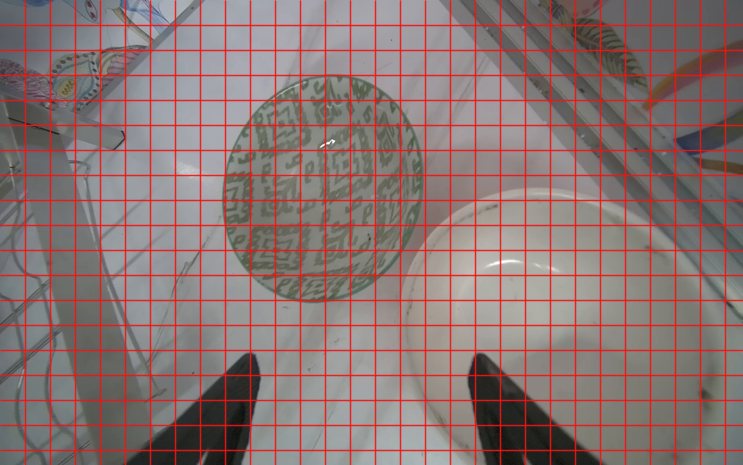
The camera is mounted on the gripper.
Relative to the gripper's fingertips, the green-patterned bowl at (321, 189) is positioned 3 centimetres to the left, 2 centimetres up and 12 centimetres forward.
